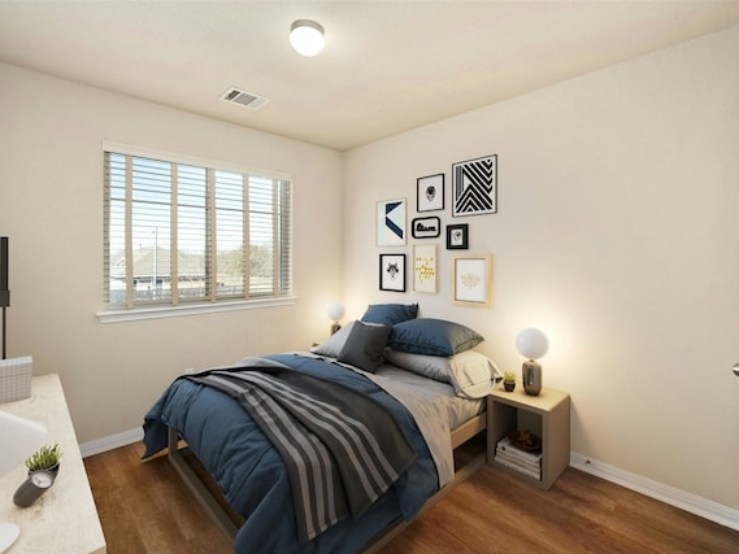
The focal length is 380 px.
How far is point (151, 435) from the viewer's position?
2.65 meters

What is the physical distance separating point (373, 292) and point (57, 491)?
3.06 m

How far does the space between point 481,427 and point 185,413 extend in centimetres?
195

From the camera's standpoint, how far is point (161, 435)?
2.68 metres

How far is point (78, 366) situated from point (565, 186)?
3.74 meters

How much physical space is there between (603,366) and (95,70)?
12.9ft

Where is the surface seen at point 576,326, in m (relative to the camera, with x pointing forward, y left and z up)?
(2.70, -1.44, -0.35)

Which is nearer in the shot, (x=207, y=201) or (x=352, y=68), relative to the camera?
(x=352, y=68)

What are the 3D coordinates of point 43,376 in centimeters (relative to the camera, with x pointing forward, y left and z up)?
(255, 217, -67)

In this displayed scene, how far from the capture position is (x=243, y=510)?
5.43 ft

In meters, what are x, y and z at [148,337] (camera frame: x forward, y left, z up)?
(3.11, 1.79, -0.50)

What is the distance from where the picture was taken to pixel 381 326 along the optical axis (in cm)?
309

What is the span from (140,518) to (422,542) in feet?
5.15

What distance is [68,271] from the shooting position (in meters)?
2.73

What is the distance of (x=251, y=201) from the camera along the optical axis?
3.72 m

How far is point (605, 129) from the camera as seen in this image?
253 cm

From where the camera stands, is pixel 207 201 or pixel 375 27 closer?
pixel 375 27

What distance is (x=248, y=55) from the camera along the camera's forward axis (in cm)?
234

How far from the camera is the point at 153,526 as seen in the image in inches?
82.3

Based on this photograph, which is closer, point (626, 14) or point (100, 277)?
point (626, 14)

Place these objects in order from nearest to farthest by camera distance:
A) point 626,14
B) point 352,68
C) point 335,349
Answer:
point 626,14
point 352,68
point 335,349

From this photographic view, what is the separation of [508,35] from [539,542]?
2.73 m

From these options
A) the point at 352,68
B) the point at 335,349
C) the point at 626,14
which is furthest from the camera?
the point at 335,349
